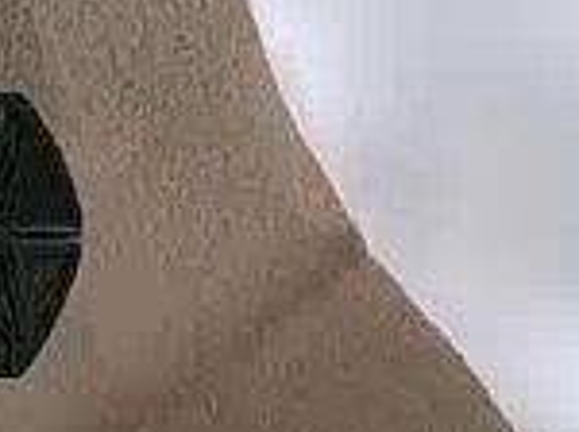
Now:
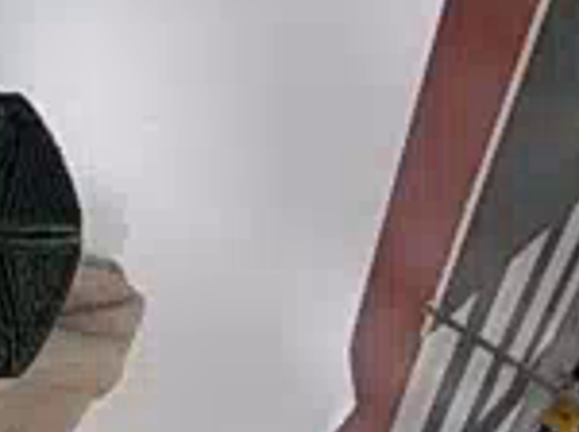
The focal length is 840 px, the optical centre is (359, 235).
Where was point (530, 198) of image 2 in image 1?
out of view
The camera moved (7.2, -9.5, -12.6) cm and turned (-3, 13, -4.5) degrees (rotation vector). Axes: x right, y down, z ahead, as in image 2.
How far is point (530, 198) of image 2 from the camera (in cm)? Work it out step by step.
Match in image 1: out of view, so can't triangulate
Depth ~ 450.6 cm
